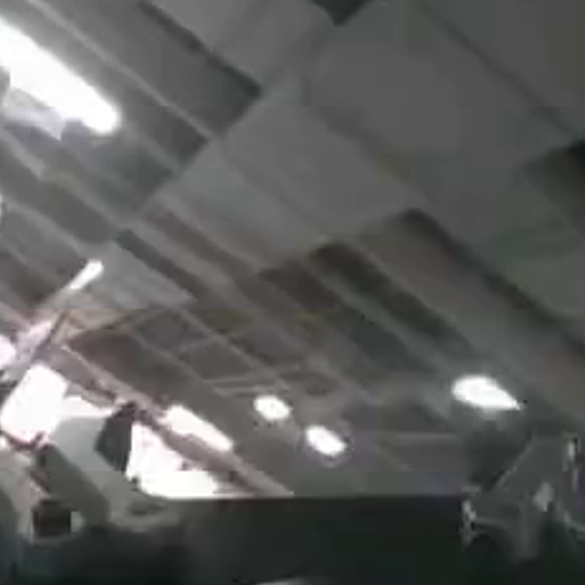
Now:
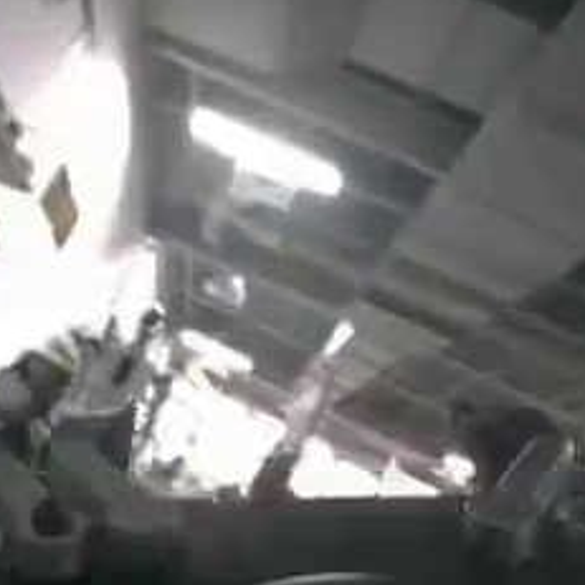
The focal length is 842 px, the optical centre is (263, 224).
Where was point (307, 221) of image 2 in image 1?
[76, 153]
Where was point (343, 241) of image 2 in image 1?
[107, 181]
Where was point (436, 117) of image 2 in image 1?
[221, 80]
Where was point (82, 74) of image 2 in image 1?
out of view
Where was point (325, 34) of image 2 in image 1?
out of view
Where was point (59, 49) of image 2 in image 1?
out of view
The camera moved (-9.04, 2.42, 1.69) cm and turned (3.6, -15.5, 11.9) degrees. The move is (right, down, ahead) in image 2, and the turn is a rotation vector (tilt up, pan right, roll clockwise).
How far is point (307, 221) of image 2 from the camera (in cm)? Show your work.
Same point in image 1: (76, 153)
Lens distortion: small
Corrected for the turn = (76, 153) rotated by (-3.6, 15.5, -11.9) degrees = (301, 223)
Parallax in x = 301 - 307 = -6 px, too small to triangulate
Depth by eye ≈ 914.8 cm
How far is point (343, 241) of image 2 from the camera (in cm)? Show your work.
Same point in image 1: (107, 181)
Lens distortion: small
Corrected for the turn = (107, 181) rotated by (-3.6, 15.5, -11.9) degrees = (335, 243)
Parallax in x = 335 - 343 = -8 px, too small to triangulate
Depth by eye ≈ 902.5 cm
